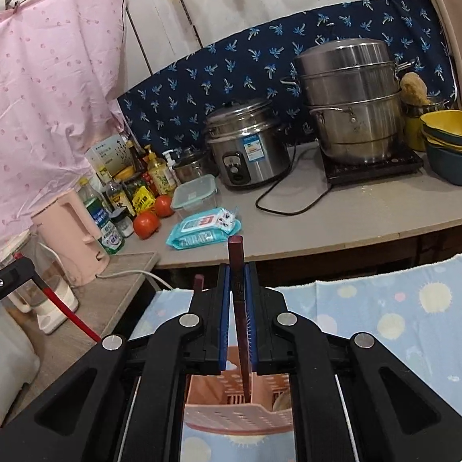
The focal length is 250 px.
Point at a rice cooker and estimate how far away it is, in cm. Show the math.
Location: (250, 144)
Edge pixels: (234, 103), (263, 183)
Size in the image = sqrt((263 - 234)^2 + (183 - 103)^2) = 85 px
True size: about 26.2 cm
Distance from the camera = focal length * true size / size in the image = 250 * 26.2 / 85 = 77.1 cm
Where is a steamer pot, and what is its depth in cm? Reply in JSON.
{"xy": [353, 96], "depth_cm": 49.1}
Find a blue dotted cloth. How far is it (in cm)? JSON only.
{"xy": [417, 325], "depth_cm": 26.4}
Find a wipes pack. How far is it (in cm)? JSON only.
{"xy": [202, 231], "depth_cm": 60.1}
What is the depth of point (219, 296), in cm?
9.4
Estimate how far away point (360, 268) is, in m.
0.507
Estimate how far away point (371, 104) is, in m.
0.483
